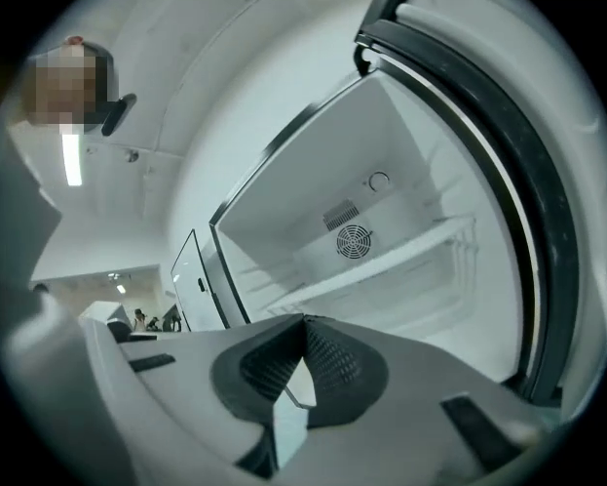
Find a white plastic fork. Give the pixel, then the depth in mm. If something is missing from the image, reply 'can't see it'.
can't see it
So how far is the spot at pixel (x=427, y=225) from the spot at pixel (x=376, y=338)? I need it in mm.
285 mm.
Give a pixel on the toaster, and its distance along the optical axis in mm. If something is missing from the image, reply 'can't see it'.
can't see it
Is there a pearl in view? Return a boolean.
False
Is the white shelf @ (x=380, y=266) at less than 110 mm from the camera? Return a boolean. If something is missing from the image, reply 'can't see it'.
False
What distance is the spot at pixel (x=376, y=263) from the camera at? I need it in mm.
184 mm.
